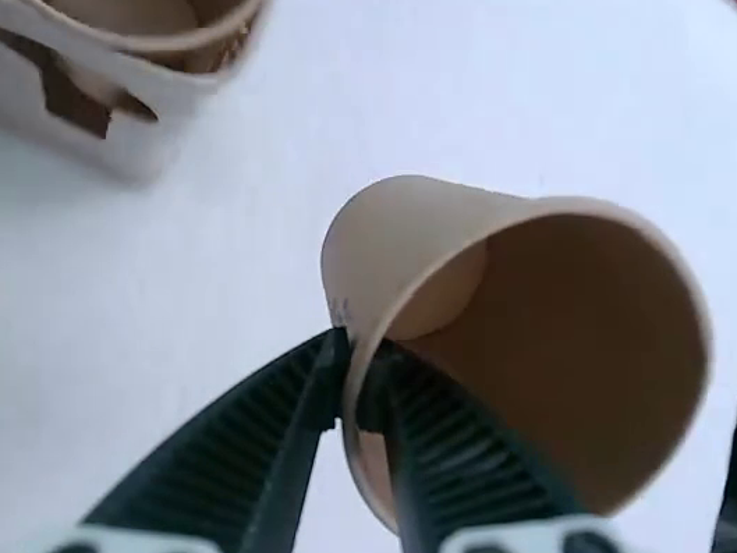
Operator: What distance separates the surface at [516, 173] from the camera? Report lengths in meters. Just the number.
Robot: 0.411
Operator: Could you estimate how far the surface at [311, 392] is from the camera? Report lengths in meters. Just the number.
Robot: 0.115
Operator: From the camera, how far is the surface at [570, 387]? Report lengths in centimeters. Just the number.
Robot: 17.1
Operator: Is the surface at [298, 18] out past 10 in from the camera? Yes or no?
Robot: Yes
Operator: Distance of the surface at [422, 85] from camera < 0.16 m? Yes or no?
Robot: No
